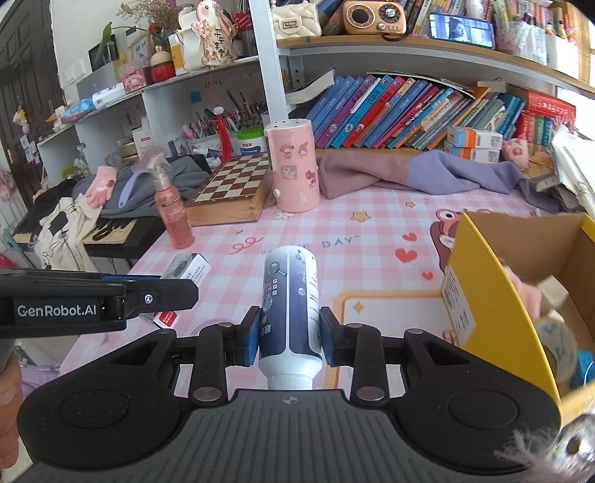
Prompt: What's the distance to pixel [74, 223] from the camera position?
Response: 0.570m

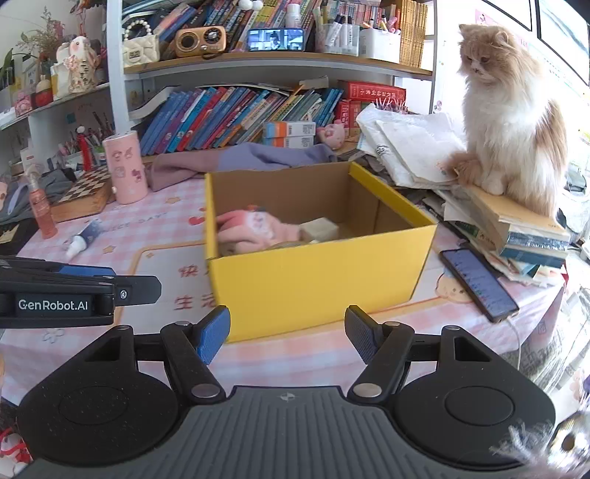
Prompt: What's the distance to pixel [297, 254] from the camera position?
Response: 0.234m

